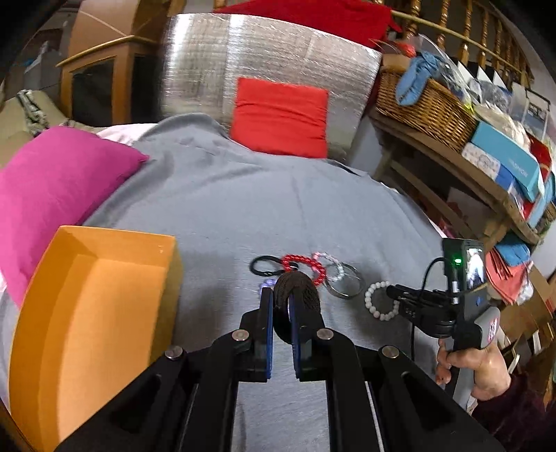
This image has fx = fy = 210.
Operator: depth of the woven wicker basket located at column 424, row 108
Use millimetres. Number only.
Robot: 515
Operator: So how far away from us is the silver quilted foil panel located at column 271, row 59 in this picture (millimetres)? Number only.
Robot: 694
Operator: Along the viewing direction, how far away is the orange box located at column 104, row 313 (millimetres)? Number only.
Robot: 184
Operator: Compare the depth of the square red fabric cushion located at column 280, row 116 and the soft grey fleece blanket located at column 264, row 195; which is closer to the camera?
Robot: soft grey fleece blanket
